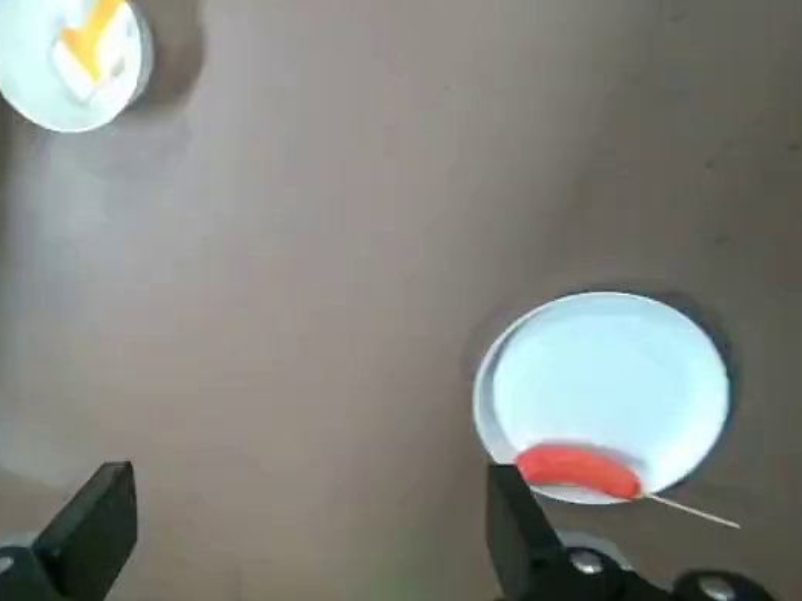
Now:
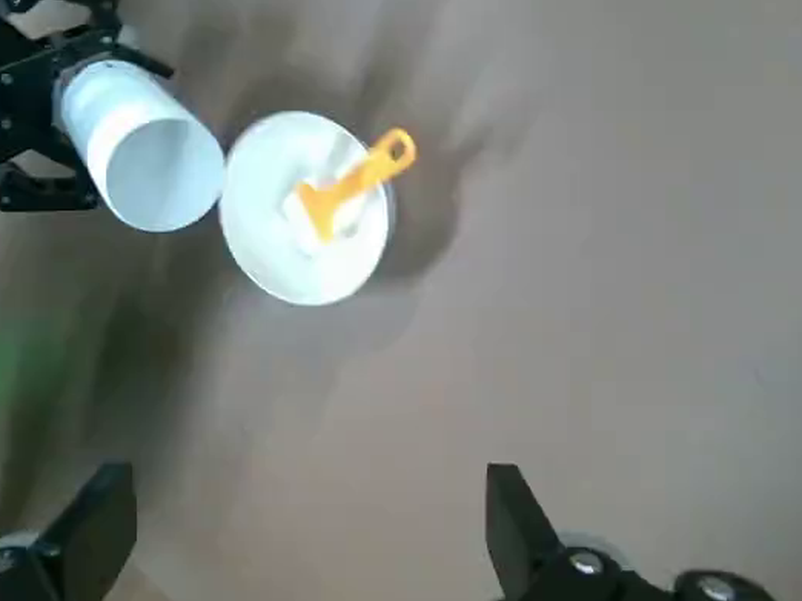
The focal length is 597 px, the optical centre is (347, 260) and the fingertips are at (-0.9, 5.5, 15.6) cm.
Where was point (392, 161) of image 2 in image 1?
out of view
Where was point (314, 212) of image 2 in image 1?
[80, 53]
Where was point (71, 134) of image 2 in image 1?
out of view
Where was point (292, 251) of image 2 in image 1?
[69, 100]
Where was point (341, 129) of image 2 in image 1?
out of view
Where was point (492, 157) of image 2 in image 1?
out of view
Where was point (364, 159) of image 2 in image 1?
out of view
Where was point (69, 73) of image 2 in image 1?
out of view
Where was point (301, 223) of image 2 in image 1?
[73, 71]
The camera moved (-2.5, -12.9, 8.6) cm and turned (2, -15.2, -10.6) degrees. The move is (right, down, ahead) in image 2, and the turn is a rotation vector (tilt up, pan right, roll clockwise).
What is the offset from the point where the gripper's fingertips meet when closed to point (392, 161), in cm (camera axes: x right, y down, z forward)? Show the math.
Same point in image 1: out of view, so can't triangulate
Depth ≈ 32.5 cm
Right of the camera = (x - centre x) · depth / focal length = (392 - 347) · 32.5 / 597 = 2.4 cm
Down from the camera = (y - centre y) · depth / focal length = (161 - 260) · 32.5 / 597 = -5.4 cm
From the fingertips = (right, down, depth) - fingertips = (2.4, -5.4, 32.5) - (-0.9, 5.5, 15.6) = (3.3, -10.9, 16.9) cm
Between the fingers? no
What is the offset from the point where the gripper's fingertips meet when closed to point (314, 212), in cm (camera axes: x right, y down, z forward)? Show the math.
Same point in image 1: (80, 53)
Lens distortion: small
Corrected for the turn = (80, 53) rotated by (-2, 15.2, 10.6) degrees = (291, 61)
Shift in y = 61 - 212 = -151 px
Pixels from centre = 61 - 260 = -199 px
Depth = (focal length · move down - pixels from centre · move ahead) / shift = (597 · (-12.9) - (-199) · 8.6) / (-151) = (-7701.3 - (-1711.4)) / (-151) = -5989.9 / (-151) = 39.7 cm
Right of the camera = (x - centre x) · depth / focal length = (314 - 347) · 39.7 / 597 = -2.2 cm
Down from the camera = (y - centre y) · depth / focal length = (212 - 260) · 39.7 / 597 = -3.2 cm
From the fingertips = (right, down, depth) - fingertips = (-2.2, -3.2, 39.7) - (-0.9, 5.5, 15.6) = (-1.3, -8.7, 24.1) cm
Between the fingers? no
